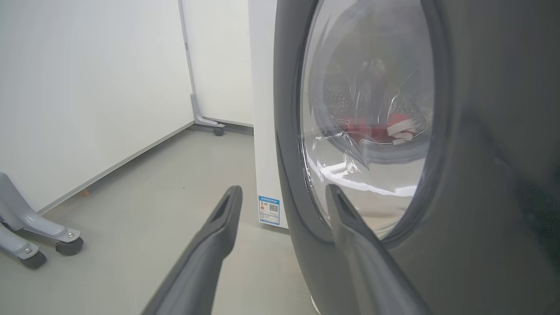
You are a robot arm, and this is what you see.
Estimate how far from the lens point (115, 29) is.
A: 48.4 inches
B: 83.9 inches
C: 27.9 inches
D: 145.5 inches
Answer: C: 27.9 inches
Point (115, 29) and point (151, 237): distance?
A: 27.9 inches
B: 135.5 inches
C: 47.3 inches
D: 80.1 inches
Answer: A: 27.9 inches
the depth at point (249, 244)?
A: 4.6 inches
B: 7.9 inches
C: 13.8 inches
D: 23.9 inches
Answer: D: 23.9 inches
Relative to the camera, is point (135, 76) nearer than point (151, 237)?
A: No
B: Yes
Answer: A: No
I'm checking: point (85, 244) further than 10 inches from the camera?
A: No
B: Yes
Answer: B: Yes
distance from camera to point (208, 87)?
A: 24.0 inches
B: 42.8 inches
C: 7.5 inches
D: 13.5 inches
Answer: B: 42.8 inches
Camera distance of point (195, 134)?
A: 47.9 inches
B: 70.5 inches
Answer: A: 47.9 inches
